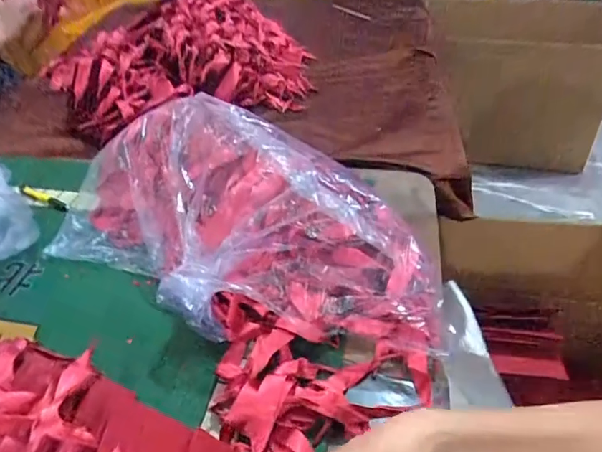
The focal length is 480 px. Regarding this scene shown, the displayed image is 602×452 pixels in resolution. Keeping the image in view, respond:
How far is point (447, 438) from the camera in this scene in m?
0.312

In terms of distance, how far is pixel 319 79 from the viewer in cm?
105.2

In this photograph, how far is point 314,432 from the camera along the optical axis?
440 millimetres

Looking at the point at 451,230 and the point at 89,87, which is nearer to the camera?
the point at 451,230

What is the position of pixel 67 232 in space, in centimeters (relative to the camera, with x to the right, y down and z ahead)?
(-32.6, 0.8, 66.4)

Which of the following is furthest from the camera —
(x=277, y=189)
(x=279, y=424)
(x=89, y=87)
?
(x=89, y=87)

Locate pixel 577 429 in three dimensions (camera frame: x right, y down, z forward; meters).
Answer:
(0.187, 0.137, 0.322)

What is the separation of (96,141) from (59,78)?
42.3cm

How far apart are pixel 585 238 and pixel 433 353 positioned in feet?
1.569

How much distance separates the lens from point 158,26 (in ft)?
3.175

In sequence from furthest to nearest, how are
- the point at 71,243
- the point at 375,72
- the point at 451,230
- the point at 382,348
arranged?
the point at 375,72, the point at 451,230, the point at 71,243, the point at 382,348

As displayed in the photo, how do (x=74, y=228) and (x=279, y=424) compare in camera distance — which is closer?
(x=279, y=424)

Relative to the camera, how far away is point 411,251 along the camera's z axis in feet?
1.645

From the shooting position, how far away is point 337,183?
1.843 ft

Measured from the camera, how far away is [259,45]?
1.033m

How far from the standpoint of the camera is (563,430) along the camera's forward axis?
323 mm

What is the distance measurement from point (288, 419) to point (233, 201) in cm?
23.9

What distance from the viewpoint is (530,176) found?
1.427m

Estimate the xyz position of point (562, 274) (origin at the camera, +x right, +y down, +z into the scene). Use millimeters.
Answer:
(443, 82, 808)

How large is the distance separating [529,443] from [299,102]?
29.60 inches

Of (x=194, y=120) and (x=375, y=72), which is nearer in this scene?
(x=194, y=120)

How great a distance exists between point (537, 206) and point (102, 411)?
1314 millimetres

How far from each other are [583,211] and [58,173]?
1328mm
